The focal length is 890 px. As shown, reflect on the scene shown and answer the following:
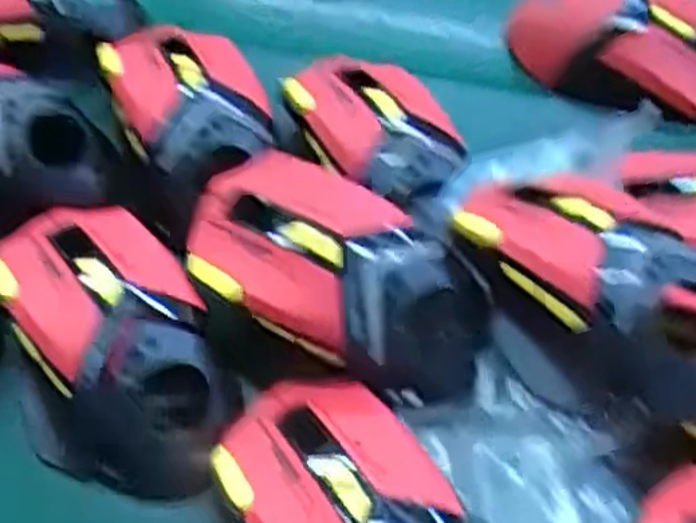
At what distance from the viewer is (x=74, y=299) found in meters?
0.314

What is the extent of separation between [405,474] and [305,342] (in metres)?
0.064

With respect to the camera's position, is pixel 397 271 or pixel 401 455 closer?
pixel 401 455

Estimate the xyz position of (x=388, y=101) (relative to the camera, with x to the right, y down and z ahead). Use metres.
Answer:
(0.017, -0.067, 0.374)

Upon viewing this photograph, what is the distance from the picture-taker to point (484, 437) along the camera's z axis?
311 mm

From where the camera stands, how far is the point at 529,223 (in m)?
0.312

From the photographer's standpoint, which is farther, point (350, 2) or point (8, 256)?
point (350, 2)

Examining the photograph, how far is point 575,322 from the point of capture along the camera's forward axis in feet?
0.956

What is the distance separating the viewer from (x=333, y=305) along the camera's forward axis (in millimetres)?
303

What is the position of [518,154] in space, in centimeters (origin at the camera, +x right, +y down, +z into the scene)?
(7.2, -4.5, 37.7)

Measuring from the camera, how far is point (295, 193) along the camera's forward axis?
332 millimetres

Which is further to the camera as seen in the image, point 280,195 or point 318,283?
point 280,195

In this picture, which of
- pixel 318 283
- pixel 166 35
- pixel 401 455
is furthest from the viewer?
pixel 166 35

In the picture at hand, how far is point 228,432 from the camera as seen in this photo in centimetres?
30.4

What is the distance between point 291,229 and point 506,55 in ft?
0.683

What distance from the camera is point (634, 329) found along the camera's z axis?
0.288 m

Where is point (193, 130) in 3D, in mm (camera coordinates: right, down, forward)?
(-63, -53, 363)

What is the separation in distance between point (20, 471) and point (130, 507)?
0.041 m

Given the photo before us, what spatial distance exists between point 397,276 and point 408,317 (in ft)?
0.048

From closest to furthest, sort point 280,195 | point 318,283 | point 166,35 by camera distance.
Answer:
point 318,283 → point 280,195 → point 166,35

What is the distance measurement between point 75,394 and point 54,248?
6.2cm

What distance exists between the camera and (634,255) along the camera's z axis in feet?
0.996

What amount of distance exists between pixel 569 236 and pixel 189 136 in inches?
6.16
